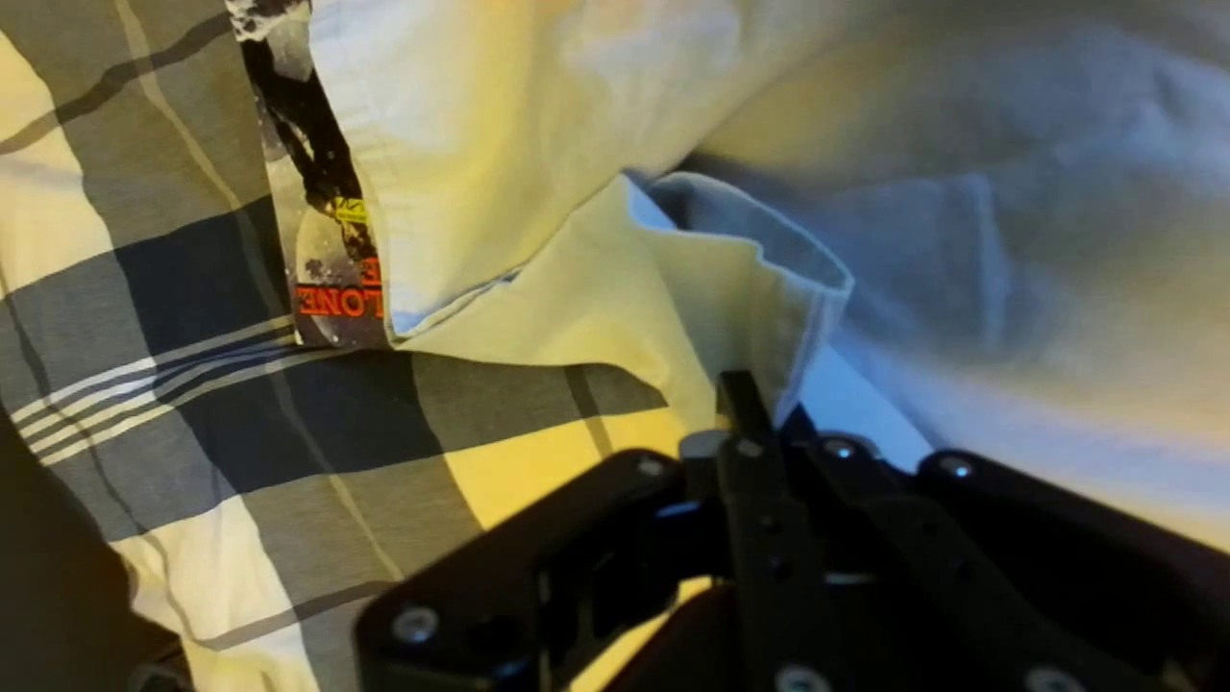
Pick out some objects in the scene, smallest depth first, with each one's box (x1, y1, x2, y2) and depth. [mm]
- book: [226, 0, 389, 349], 326 mm
- plaid bedsheet: [0, 0, 679, 691], 398 mm

